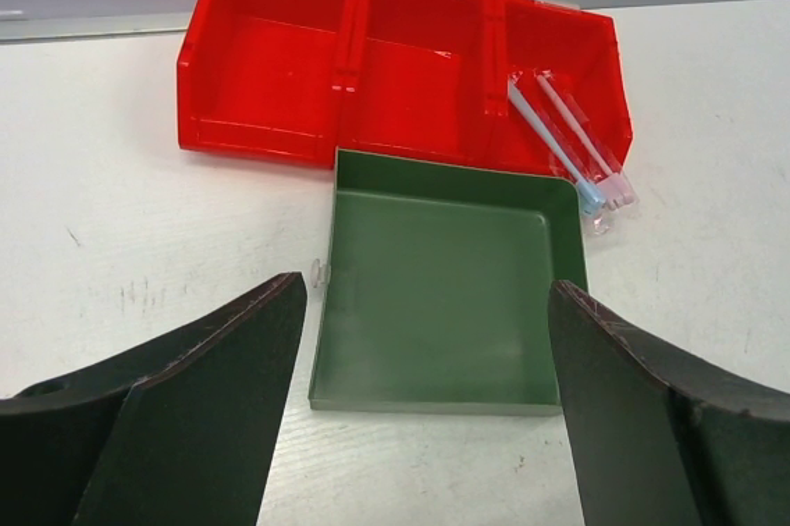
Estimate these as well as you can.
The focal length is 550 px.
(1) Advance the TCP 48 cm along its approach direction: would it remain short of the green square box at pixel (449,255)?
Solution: no
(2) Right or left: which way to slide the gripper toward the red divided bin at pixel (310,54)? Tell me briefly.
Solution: Left.
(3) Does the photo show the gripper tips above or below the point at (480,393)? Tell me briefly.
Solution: In the photo, the gripper tips are above the point at (480,393).
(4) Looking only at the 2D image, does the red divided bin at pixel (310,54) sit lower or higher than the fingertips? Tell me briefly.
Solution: In the 2D image, the red divided bin at pixel (310,54) appears higher than the fingertips.
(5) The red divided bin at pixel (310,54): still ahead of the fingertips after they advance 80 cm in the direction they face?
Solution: no
